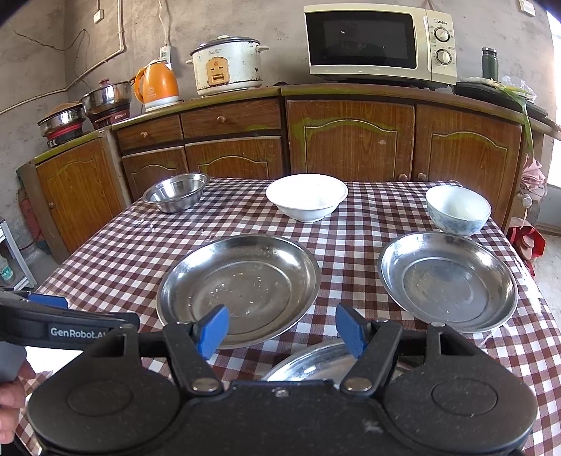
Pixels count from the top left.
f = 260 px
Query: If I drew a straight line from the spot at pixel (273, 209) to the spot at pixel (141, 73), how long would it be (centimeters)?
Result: 100
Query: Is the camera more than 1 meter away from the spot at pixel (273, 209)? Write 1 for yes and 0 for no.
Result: 0
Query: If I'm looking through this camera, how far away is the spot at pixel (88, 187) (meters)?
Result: 0.93
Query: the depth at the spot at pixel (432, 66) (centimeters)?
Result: 54
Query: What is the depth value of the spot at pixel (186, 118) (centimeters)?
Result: 80
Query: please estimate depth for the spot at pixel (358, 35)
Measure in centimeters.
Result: 56
